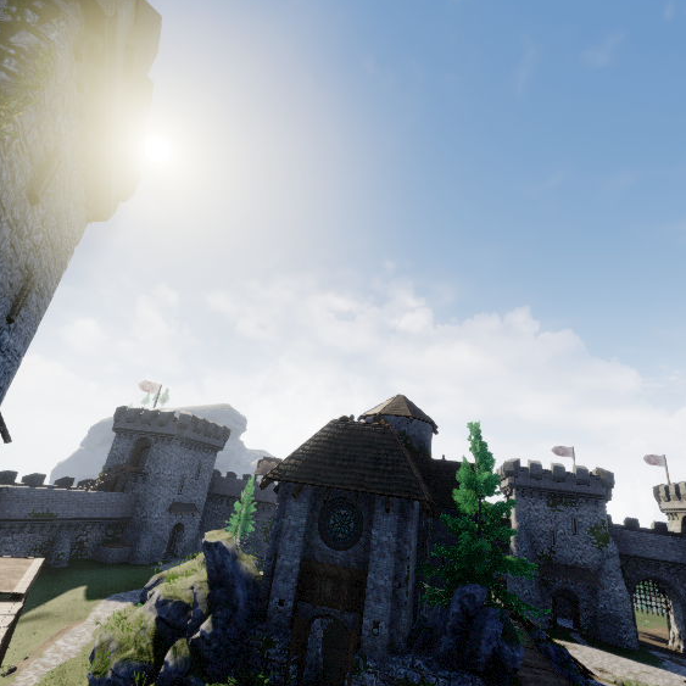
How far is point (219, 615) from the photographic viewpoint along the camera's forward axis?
49.2ft

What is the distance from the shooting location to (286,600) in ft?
51.2

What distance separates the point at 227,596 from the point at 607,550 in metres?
45.8

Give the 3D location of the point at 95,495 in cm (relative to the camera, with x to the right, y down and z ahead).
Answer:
(-2657, 1635, 4255)

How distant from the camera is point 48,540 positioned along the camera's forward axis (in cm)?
3831

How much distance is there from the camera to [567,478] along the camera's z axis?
154ft

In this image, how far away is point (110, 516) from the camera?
4448 centimetres

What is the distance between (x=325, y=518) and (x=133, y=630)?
8.80 metres

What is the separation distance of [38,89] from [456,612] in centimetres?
1974

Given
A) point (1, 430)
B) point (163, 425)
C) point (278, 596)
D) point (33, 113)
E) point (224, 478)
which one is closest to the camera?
point (33, 113)

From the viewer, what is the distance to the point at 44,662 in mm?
20172

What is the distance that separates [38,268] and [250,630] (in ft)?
49.8

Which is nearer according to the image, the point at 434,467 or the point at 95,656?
the point at 95,656

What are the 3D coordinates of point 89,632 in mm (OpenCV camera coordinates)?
(-15354, 17576, 24155)

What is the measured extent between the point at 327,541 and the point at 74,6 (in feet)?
61.0

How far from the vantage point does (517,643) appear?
45.9 ft

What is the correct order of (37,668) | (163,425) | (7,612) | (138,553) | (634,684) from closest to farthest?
(7,612)
(37,668)
(634,684)
(138,553)
(163,425)

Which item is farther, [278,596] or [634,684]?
[634,684]

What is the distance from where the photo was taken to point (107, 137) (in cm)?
1332

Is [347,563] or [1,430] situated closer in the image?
[1,430]

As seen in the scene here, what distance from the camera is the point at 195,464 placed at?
53699mm

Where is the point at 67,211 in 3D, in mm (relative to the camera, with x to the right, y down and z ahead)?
(-9479, -4544, 13471)

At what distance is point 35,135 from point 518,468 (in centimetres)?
5308
